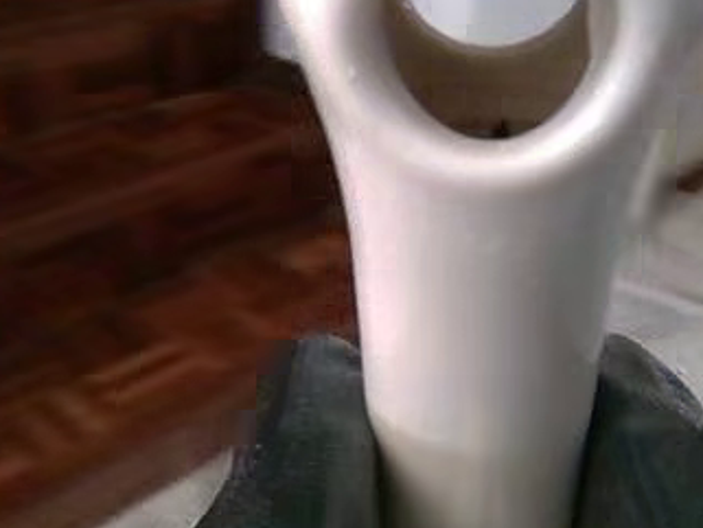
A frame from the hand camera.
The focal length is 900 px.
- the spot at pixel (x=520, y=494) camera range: 0.076 m.
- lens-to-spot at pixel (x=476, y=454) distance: 0.073 m.
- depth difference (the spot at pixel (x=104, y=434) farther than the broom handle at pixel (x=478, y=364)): 0.899 m.
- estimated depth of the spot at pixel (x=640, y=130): 0.060 m.
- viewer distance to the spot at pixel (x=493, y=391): 0.069 m.
